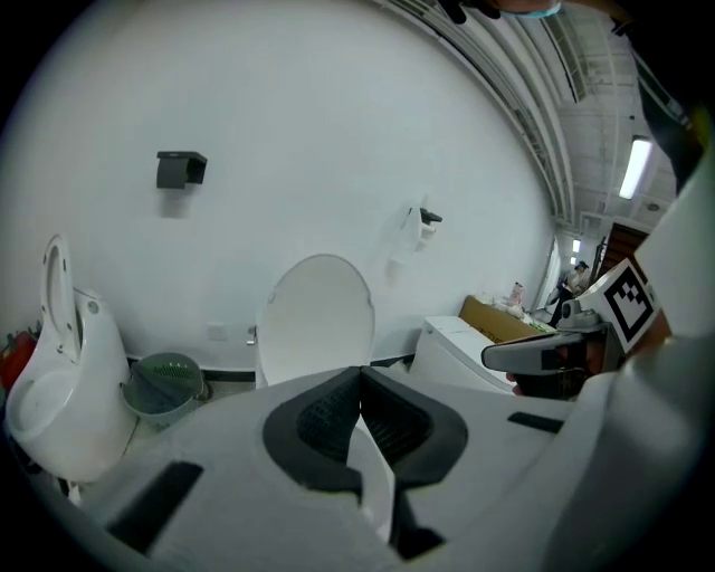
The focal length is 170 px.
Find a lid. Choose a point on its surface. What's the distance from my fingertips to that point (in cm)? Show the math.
Where the fingertips would meet: pixel (369, 361), depth: about 11.0 cm
Lid: pixel (316, 324), depth: about 48.0 cm
Ahead = object depth - fingertip depth = 48.0 - 11.0 = 37.0 cm
Right of the fingertips: about -12.8 cm
Down from the fingertips: about 6.4 cm
Distance = sqrt(ahead^2 + right^2 + down^2) = sqrt(37.0^2 + (-12.8)^2 + 6.4^2) = 39.7 cm
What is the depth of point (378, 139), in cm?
65.4
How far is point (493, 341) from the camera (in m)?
1.102
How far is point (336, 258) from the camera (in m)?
0.472
